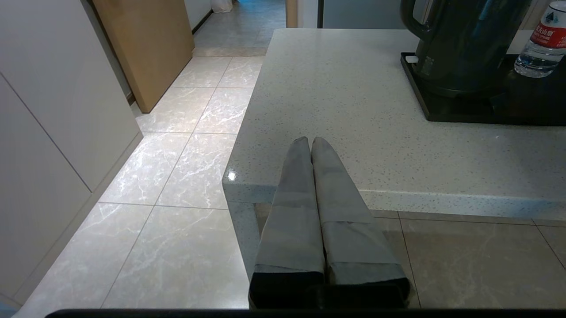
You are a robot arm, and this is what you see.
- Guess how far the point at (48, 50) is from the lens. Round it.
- 1.07 meters
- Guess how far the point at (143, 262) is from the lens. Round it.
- 1.10 meters
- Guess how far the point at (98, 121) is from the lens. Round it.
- 1.33 meters
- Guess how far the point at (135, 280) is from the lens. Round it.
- 1.05 meters
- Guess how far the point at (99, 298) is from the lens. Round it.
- 1.00 meters
